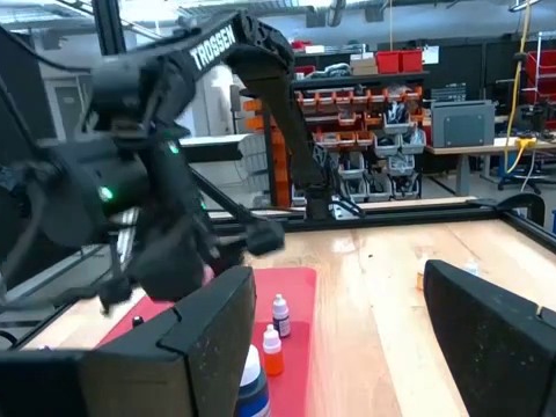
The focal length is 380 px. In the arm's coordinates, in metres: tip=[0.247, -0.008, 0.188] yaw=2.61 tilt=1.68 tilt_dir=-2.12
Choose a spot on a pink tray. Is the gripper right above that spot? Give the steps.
Pink tray: at (304, 304)
Going straight down, the gripper lands: below the picture
Offset right in the picture ~ -0.024 m
Offset up in the picture ~ 0.327 m
Picture right, in the arm's axes = (cos(yaw), sin(yaw)) = (cos(2.61), sin(2.61)) = (-0.862, 0.507)
Picture up, in the arm's axes = (-sin(yaw), cos(yaw)) = (-0.507, -0.862)
Move = offset right * picture right + offset up * picture up = -0.024 * (-0.862, 0.507) + 0.327 * (-0.507, -0.862) = (-0.145, -0.294) m
Goal = tip + move = (0.247, -0.008) + (-0.145, -0.294) = (0.102, -0.302) m
Distance to move = sqrt((-0.145)**2 + (-0.294)**2) = 0.328 m
Lined up (within 0.02 m)? 0.328 >= 0.02, so no
